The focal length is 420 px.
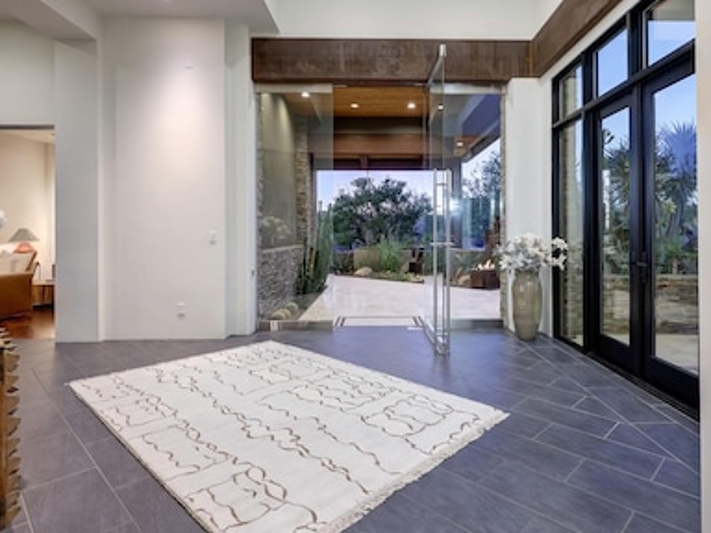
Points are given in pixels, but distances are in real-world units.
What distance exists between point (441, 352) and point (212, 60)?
13.3ft

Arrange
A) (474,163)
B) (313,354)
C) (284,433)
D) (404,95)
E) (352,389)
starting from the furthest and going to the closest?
(404,95), (474,163), (313,354), (352,389), (284,433)

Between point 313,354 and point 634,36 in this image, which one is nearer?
point 634,36

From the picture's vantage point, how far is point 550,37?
4.15m

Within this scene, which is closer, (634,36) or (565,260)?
(634,36)

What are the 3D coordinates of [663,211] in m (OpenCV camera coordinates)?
(2.38, -0.43, 2.96)

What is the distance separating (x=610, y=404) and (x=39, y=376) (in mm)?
4593

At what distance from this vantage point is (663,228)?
298 centimetres

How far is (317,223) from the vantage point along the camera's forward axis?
5.75 m

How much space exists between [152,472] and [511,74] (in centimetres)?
509

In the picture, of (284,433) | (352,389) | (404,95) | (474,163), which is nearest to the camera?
(284,433)

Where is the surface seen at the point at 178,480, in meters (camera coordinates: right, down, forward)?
(-0.85, 1.04, 2.27)

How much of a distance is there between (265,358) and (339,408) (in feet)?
4.58

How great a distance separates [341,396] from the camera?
3203 millimetres

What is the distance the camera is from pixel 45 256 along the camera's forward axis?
25.7ft

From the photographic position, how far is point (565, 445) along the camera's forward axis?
2.41m

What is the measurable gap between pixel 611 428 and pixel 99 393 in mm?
3643

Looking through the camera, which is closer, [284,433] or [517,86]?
[284,433]

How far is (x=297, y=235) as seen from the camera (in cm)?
566

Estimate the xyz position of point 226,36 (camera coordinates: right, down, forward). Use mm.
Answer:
(-1445, -2685, 4768)

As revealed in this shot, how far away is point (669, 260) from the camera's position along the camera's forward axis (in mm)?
2952

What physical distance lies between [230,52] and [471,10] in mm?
2904

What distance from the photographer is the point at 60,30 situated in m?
4.43
